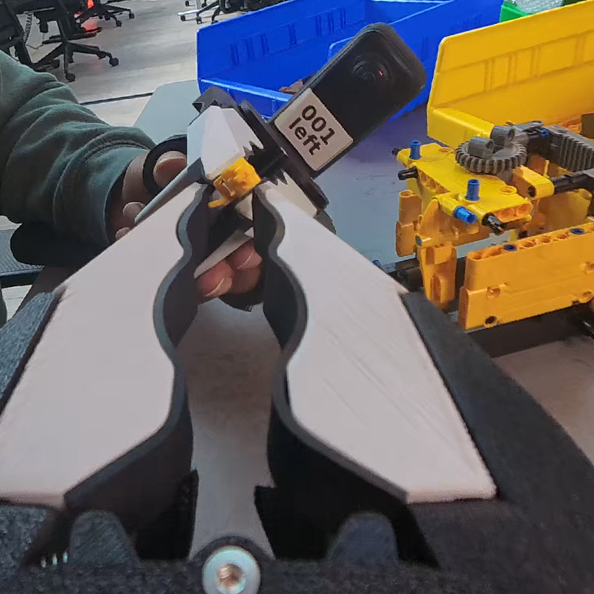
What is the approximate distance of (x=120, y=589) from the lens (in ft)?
0.171

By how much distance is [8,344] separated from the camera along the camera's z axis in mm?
80

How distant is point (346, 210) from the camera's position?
41.7 centimetres

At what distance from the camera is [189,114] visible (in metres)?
0.637

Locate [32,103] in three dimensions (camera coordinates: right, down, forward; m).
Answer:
(-0.207, -0.151, 0.367)

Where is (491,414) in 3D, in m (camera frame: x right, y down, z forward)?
(0.026, 0.016, 0.079)

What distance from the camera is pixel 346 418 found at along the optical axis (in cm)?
7.6

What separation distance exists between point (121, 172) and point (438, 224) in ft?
0.649

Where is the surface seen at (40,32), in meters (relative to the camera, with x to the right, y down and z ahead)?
(-2.289, -2.342, 4.128)

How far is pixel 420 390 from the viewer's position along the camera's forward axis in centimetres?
8.1

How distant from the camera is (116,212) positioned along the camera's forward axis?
1.060 feet

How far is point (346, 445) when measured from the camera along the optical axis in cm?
7.2

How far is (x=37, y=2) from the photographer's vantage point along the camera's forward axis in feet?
11.065
